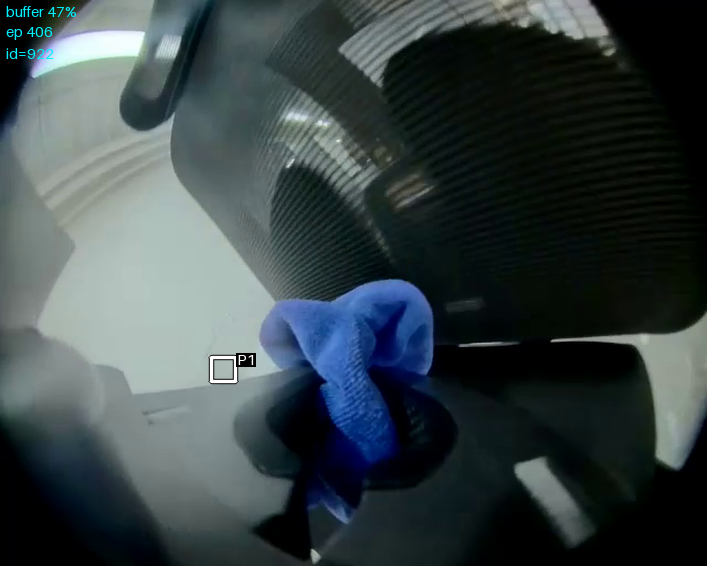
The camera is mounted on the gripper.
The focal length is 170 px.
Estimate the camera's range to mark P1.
About 84.1 cm.
